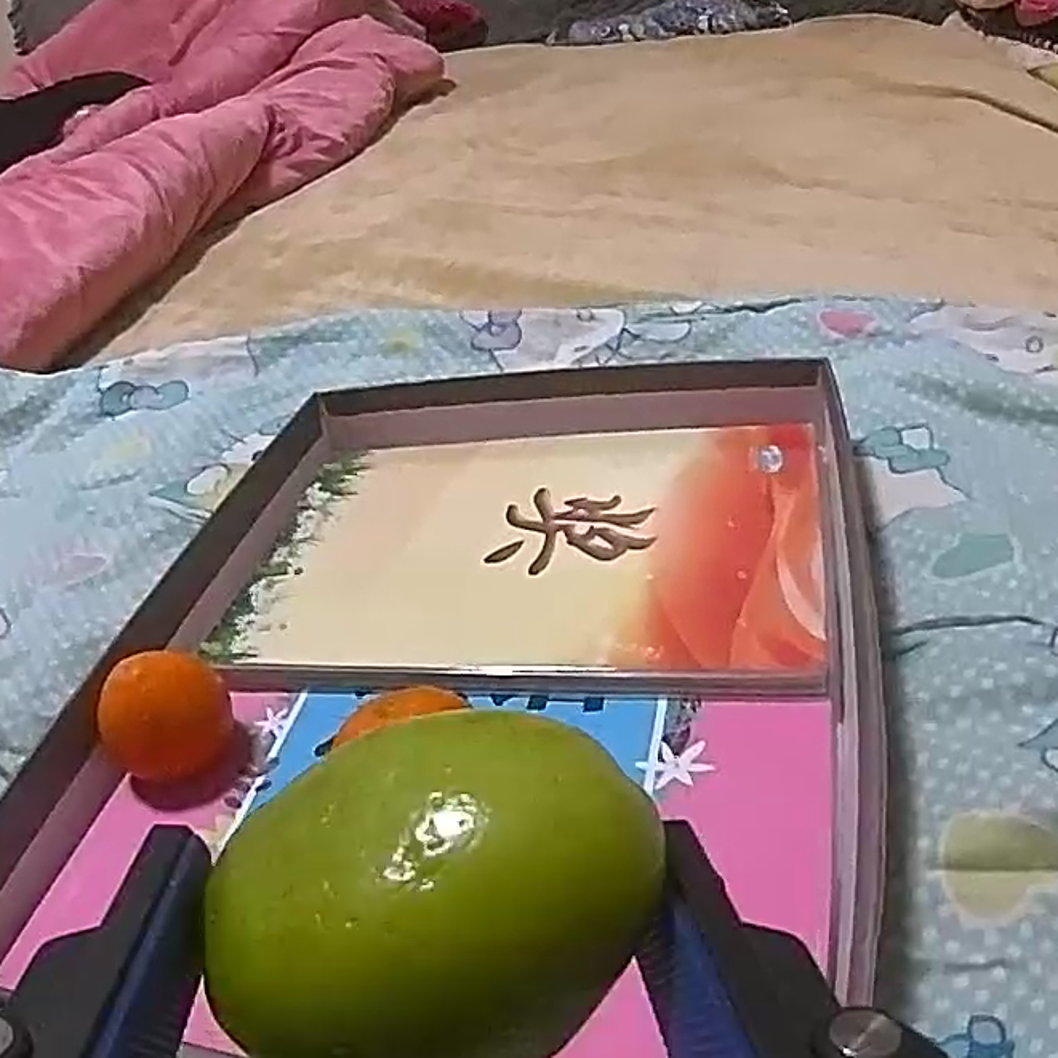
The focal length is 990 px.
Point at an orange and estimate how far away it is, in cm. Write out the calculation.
Pixel: (164, 724)
Endpoints: (98, 729), (229, 702)
Apparent size = sqrt((229 - 98)^2 + (729 - 702)^2) = 134 px
True size: about 4.0 cm
Depth = focal length * true size / apparent size = 990 * 4.0 / 134 = 29.6 cm
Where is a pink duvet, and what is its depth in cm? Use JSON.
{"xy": [76, 210], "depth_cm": 72.9}
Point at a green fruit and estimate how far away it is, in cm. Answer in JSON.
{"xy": [421, 919], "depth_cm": 9.1}
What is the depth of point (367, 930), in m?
0.092
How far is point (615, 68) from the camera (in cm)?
123.7
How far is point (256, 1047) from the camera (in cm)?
9.7
